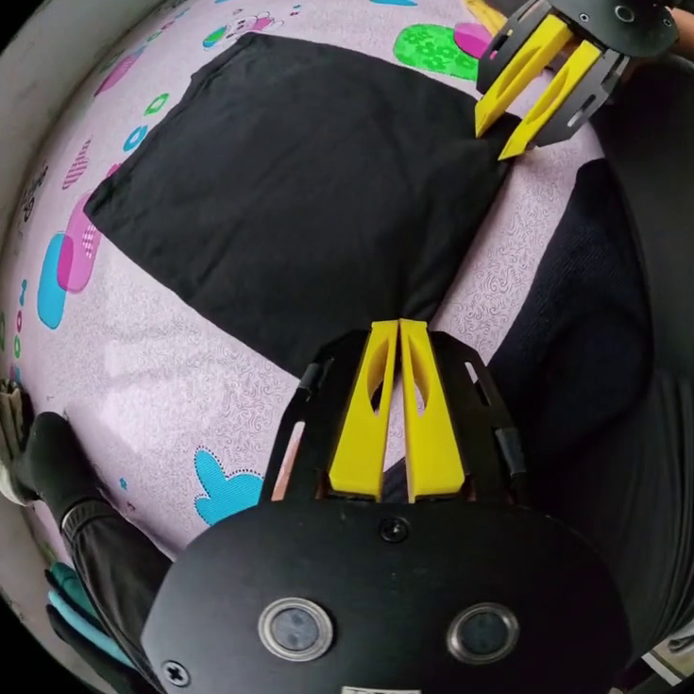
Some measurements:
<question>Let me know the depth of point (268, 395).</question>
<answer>8.3 in.</answer>
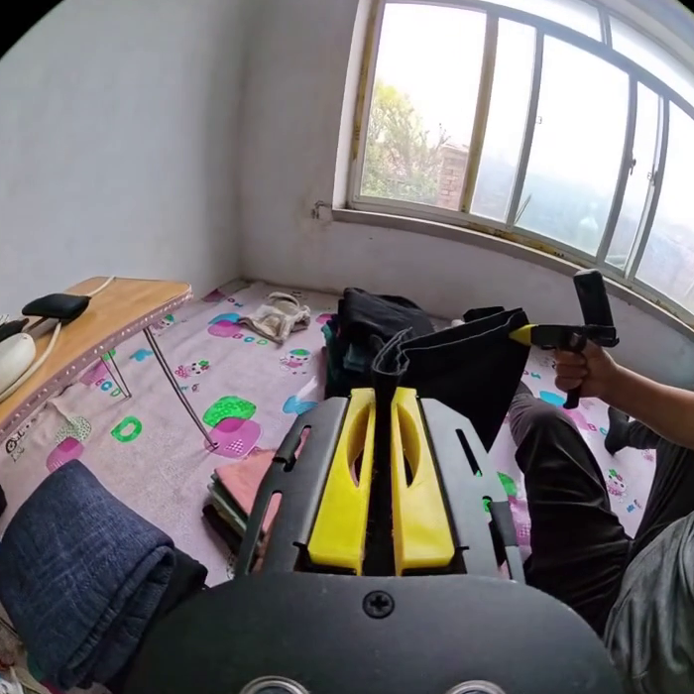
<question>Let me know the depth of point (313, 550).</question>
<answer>2.2 in.</answer>
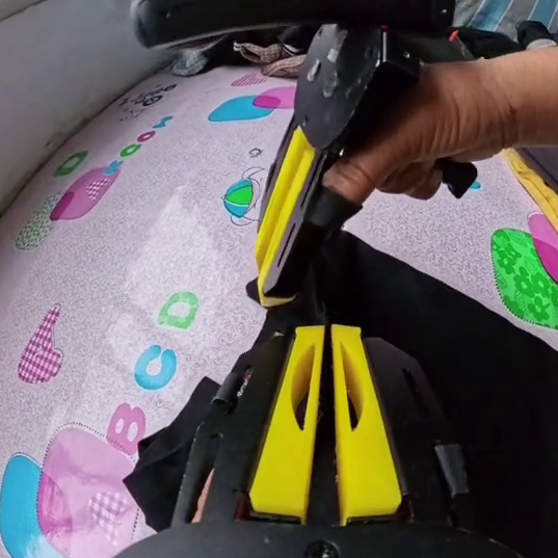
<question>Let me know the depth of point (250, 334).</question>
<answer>10.1 in.</answer>
